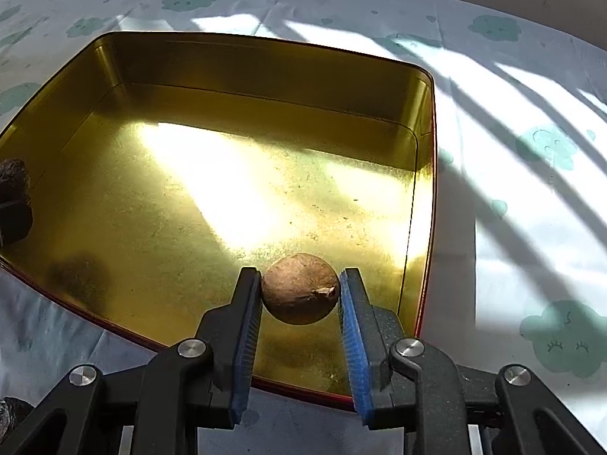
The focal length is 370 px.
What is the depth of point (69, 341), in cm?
14.4
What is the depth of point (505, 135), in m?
0.23
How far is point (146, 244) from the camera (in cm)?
17.9
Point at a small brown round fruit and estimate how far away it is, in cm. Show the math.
Location: (301, 285)
Opposite edges: (300, 253), (300, 324)
Size in pixels = 324 - 253 = 71 px
Real size: about 2.3 cm
Depth = focal length * real size / size in pixels = 370 * 2.3 / 71 = 12.0 cm
